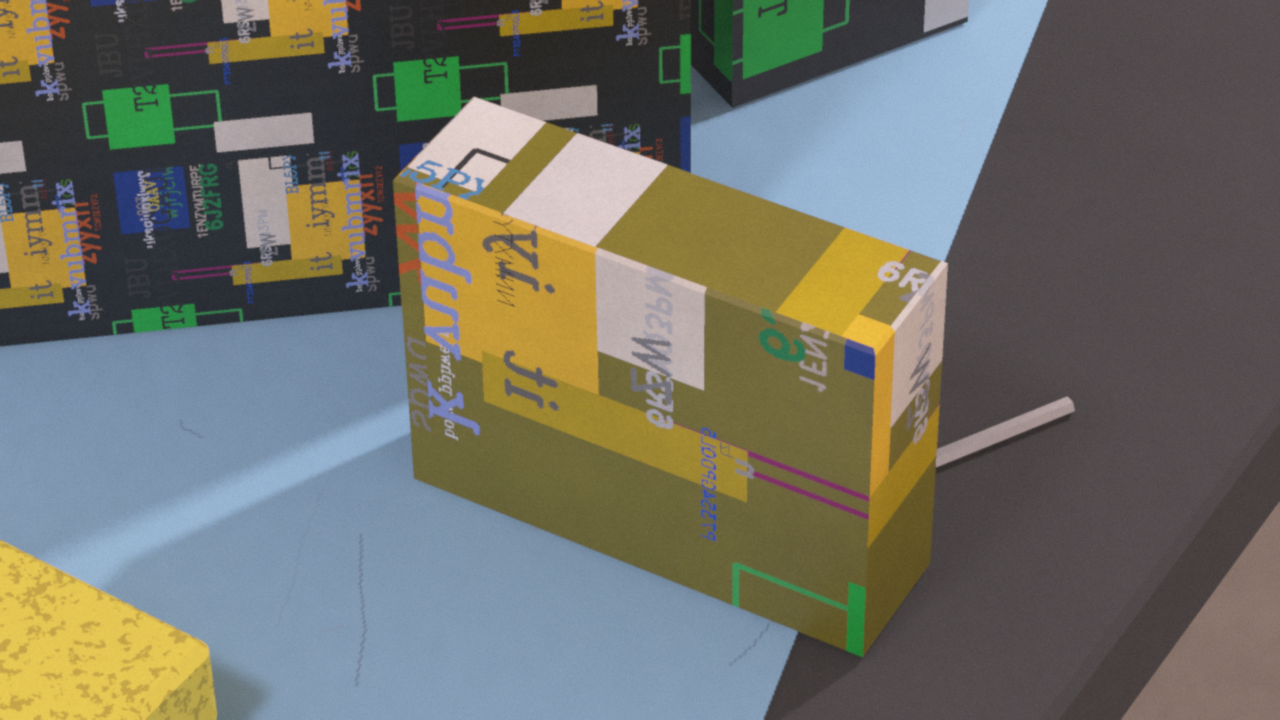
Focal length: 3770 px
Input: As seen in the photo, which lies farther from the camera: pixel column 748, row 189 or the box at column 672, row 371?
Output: pixel column 748, row 189
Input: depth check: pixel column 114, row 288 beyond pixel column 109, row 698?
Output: yes
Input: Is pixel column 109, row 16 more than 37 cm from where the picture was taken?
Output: yes
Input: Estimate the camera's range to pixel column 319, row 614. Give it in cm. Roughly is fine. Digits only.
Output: 66
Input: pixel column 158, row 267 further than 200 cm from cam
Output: no
